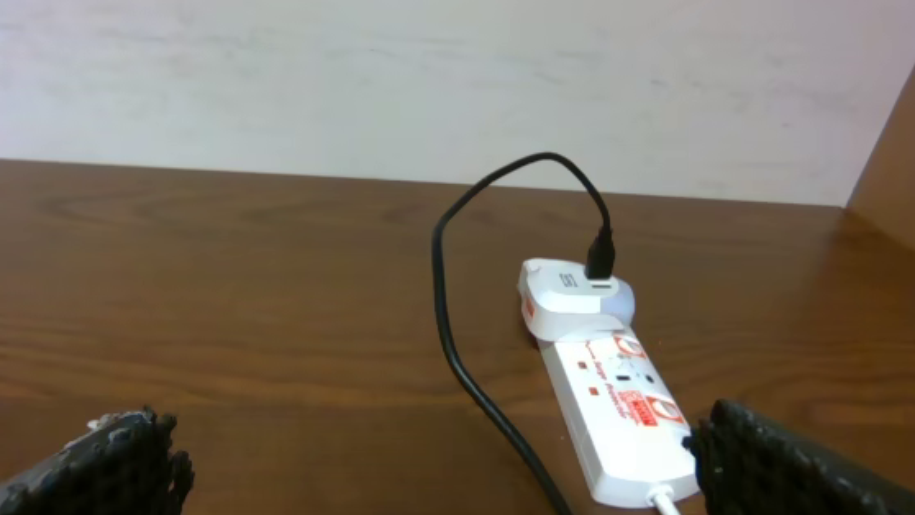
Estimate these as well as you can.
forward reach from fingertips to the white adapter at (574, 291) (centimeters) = 23.4
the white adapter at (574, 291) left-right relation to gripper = right
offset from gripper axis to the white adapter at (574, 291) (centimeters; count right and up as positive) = [9.7, -8.8]
